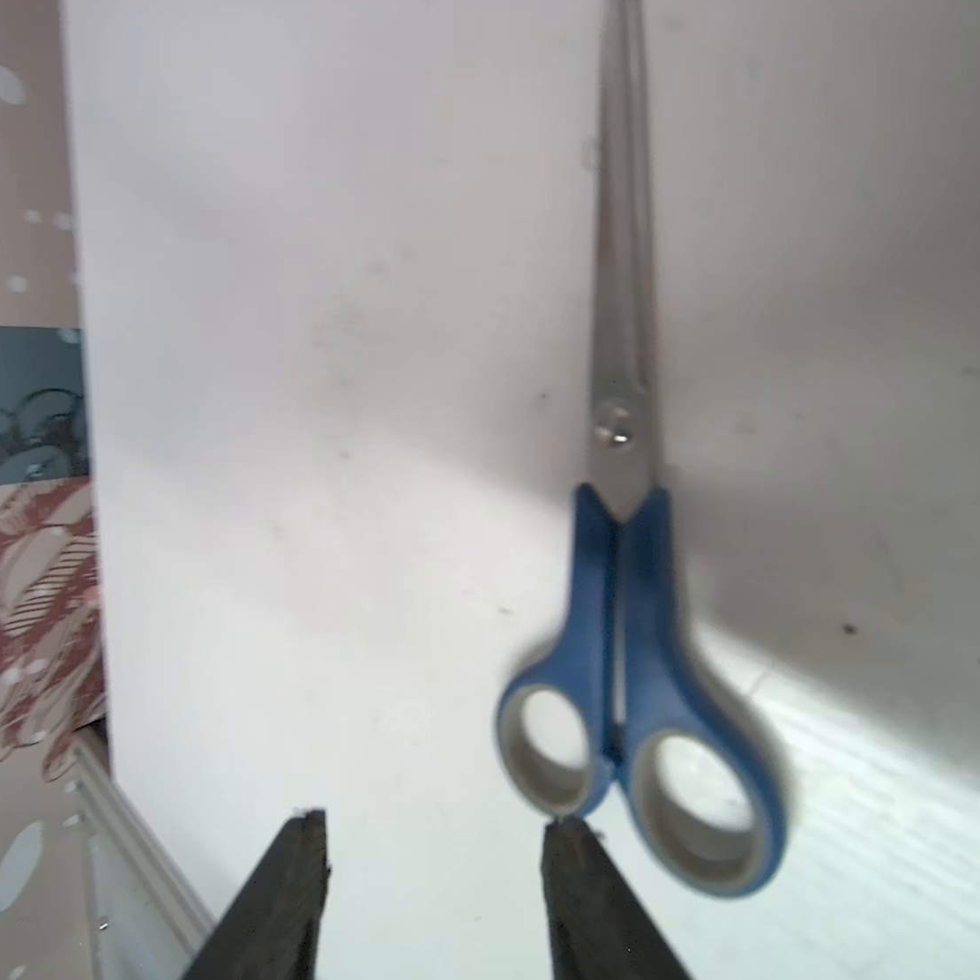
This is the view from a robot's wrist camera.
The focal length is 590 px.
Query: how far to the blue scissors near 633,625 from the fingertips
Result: 5.5 cm
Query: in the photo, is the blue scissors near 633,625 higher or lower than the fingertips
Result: higher
